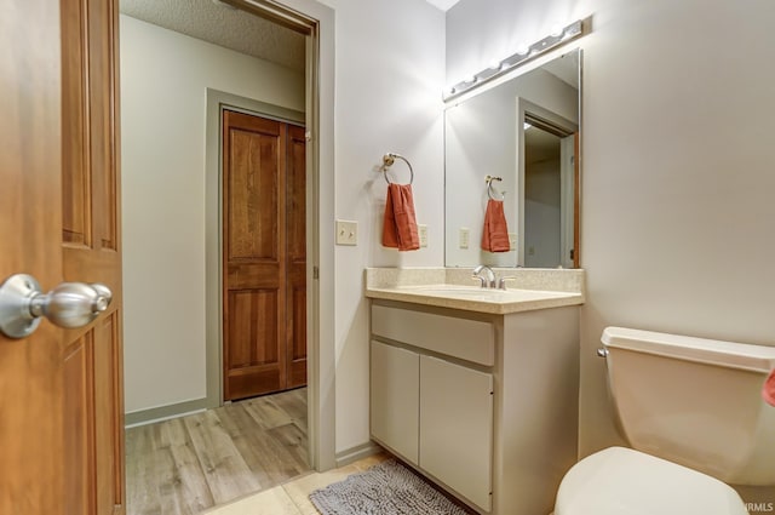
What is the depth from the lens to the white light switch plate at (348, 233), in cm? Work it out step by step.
Opposite edges: (346, 220), (346, 246)
Actual size across the view ~ 12.2 cm
Size in pixels = 246 - 220 = 26 px
Focal length ~ 350 px
Distance from the camera = focal length * actual size / size in pixels = 350 * 12.2 / 26 = 164.2 cm
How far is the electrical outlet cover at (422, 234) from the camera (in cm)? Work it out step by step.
Opposite edges: (422, 224), (423, 247)
Actual size across the view ~ 13.3 cm
Size in pixels = sqrt((423 - 422)**2 + (247 - 224)**2) = 23 px
Distance from the camera = focal length * actual size / size in pixels = 350 * 13.3 / 23 = 202.4 cm
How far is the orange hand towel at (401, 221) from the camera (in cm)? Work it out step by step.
Opposite edges: (401, 184), (401, 251)
Actual size across the view ~ 33.5 cm
Size in pixels = 251 - 184 = 67 px
Distance from the camera = focal length * actual size / size in pixels = 350 * 33.5 / 67 = 175.0 cm
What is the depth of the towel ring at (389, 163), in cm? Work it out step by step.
Opposite edges: (381, 168), (413, 168)
Actual size across the view ~ 16.3 cm
Size in pixels = 413 - 381 = 32 px
Distance from the camera = focal length * actual size / size in pixels = 350 * 16.3 / 32 = 178.3 cm
